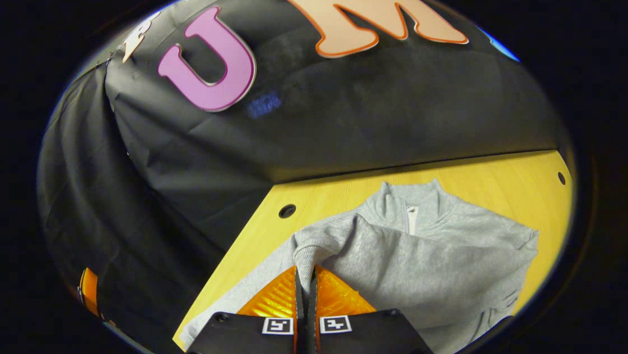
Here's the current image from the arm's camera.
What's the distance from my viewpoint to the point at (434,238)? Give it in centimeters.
23.7
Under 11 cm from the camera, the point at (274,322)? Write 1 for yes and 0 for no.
1
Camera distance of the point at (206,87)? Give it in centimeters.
33.2
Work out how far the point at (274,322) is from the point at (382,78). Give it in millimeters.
417
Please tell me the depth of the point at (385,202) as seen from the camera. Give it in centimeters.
35.1
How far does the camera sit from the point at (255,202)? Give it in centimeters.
61.8
